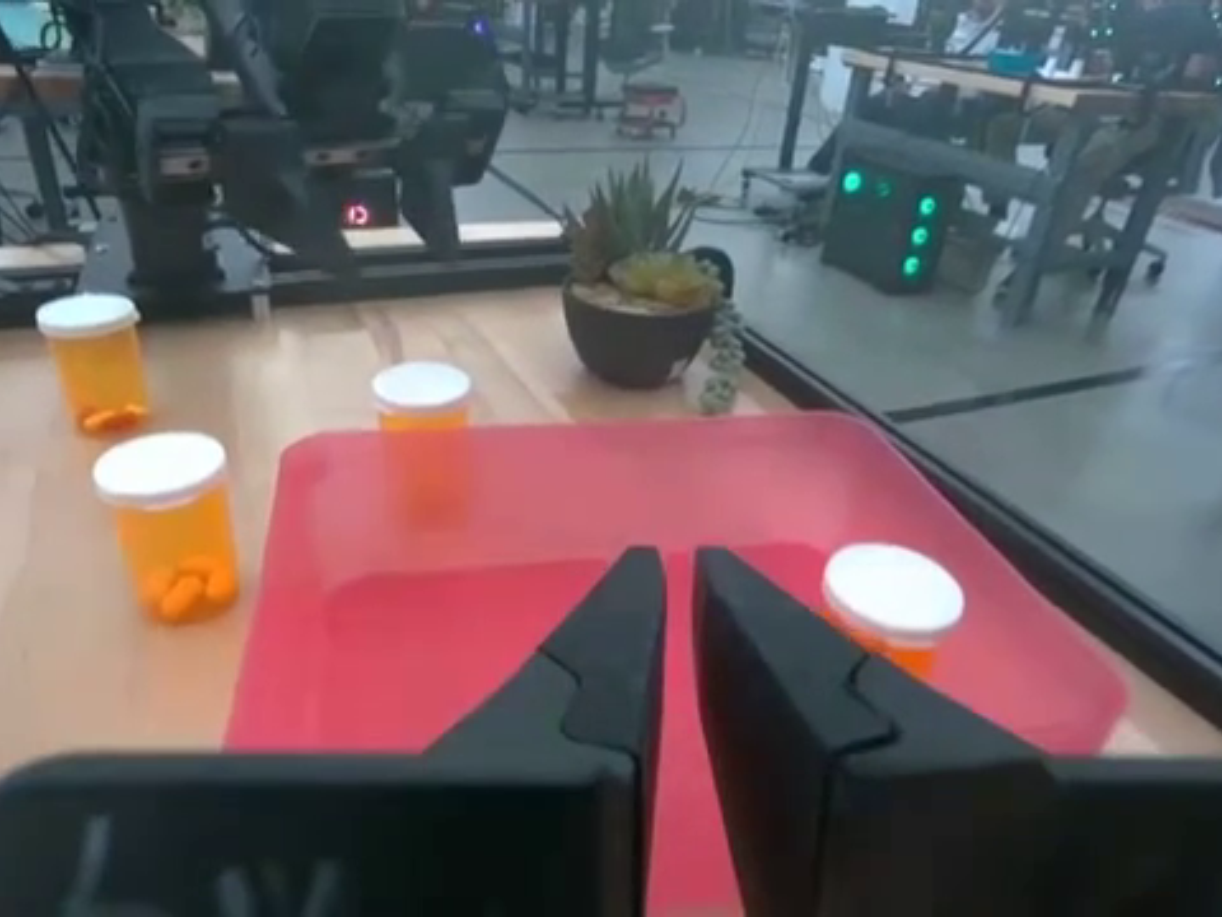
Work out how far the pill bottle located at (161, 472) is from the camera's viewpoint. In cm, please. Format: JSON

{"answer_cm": 30.1}

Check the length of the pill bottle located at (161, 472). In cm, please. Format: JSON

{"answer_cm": 7.4}

